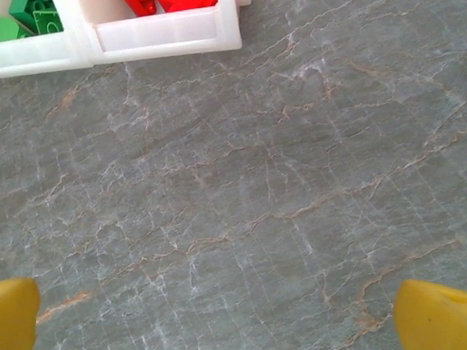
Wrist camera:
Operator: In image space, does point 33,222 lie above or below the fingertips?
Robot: above
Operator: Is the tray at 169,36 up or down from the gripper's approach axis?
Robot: up
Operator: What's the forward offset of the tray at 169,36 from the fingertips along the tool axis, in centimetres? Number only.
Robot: 19.1
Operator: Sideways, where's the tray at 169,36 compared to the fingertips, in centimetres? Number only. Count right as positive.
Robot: -3.4
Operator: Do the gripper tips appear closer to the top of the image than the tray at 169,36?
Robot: no
